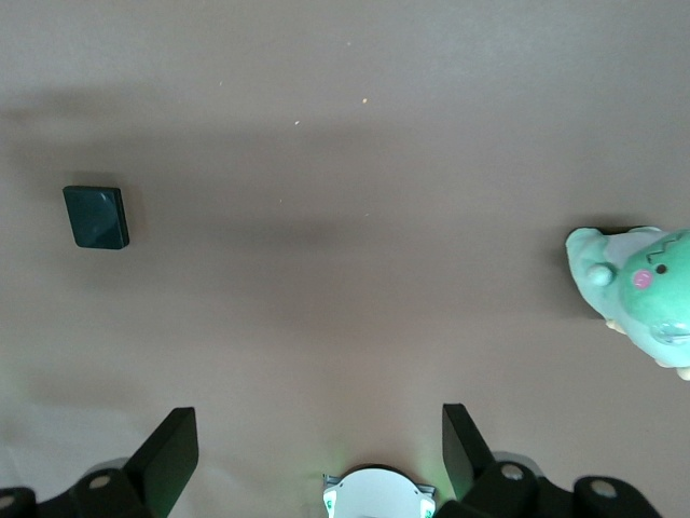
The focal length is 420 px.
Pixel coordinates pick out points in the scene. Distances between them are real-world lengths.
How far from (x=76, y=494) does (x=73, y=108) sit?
0.554m

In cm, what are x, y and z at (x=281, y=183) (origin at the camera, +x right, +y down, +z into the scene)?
(-8.2, -9.5, 51.8)

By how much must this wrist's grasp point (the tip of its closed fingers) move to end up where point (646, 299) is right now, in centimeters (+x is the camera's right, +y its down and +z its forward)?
(27.2, -2.6, 19.7)

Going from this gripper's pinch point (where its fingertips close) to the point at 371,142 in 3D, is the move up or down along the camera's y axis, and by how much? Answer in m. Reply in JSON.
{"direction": "up", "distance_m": 0.197}

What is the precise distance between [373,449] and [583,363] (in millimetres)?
344

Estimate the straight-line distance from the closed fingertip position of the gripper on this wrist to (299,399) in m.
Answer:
0.518

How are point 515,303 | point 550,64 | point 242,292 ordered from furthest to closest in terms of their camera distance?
point 242,292, point 515,303, point 550,64

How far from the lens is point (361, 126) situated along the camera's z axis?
1.573 feet

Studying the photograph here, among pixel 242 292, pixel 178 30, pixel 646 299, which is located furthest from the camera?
pixel 242 292

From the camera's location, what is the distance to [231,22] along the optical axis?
452mm

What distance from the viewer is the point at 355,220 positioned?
1.724 ft

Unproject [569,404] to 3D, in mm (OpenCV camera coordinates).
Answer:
(318, 205, 593)

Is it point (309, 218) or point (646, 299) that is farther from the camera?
point (309, 218)

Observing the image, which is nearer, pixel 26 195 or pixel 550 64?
pixel 550 64

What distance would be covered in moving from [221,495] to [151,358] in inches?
12.35

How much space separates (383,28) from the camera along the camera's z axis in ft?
1.433

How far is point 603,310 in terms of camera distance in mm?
457

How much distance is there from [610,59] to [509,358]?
37.6 centimetres

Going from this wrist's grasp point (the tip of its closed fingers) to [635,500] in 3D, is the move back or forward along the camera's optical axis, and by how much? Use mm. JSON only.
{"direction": "back", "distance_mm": 72}

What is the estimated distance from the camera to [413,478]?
690 mm

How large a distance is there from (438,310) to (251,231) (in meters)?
0.269

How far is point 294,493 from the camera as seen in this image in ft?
2.436

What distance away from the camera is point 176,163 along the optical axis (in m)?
0.525

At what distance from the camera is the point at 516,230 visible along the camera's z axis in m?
0.504

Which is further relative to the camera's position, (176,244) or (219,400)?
(219,400)

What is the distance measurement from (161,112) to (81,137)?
0.118m

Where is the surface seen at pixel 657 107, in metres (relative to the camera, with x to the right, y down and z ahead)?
(0.325, -0.161, 0.433)
